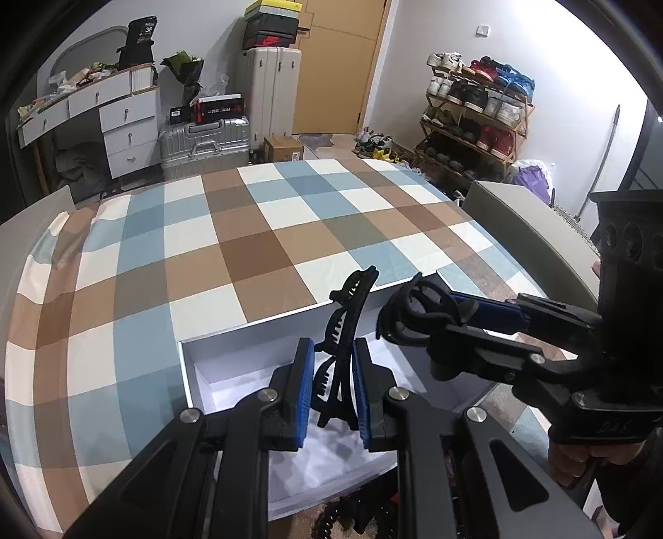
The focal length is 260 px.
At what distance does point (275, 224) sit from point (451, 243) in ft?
0.793

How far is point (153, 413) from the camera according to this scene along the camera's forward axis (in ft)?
0.435

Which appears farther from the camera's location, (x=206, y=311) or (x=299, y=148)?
(x=299, y=148)

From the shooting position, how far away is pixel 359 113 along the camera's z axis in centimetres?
201.1

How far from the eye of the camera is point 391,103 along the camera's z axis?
5.902ft

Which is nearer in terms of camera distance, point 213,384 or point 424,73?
point 213,384

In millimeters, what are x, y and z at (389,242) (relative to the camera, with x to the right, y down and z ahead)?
(71, -51, 307)

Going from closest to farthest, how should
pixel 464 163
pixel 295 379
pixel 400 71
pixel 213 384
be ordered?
pixel 295 379
pixel 213 384
pixel 464 163
pixel 400 71

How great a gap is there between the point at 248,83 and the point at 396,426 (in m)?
1.646

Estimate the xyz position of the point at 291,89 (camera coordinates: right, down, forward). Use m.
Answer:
(-0.239, -1.137, 1.169)

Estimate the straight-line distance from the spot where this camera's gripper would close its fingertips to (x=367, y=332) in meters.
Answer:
0.073

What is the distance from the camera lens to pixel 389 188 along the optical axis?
1.370 feet

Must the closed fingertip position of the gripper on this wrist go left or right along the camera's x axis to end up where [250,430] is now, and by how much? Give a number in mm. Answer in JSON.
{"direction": "left", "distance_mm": 23}

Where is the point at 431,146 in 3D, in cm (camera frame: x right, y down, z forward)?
(67.5, -93.1, 146.4)

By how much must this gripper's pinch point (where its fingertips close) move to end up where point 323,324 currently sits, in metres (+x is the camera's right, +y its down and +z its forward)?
(-0.005, -0.008, 0.031)

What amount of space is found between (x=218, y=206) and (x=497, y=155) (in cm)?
140.3

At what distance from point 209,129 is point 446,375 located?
1.328 m

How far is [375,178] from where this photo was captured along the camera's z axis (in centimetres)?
43.6

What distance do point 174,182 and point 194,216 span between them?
12.6 centimetres

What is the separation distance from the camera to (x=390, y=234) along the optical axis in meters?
0.320

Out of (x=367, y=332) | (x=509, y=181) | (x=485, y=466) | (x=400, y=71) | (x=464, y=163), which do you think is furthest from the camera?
(x=400, y=71)

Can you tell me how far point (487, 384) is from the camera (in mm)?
142

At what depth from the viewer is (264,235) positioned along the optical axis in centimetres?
27.8

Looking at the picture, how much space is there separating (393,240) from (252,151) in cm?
140.4

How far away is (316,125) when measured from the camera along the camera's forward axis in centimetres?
192.8

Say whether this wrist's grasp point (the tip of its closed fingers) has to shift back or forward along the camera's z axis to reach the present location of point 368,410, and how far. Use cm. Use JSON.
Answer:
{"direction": "back", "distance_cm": 5.7}

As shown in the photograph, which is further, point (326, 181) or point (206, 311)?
point (326, 181)
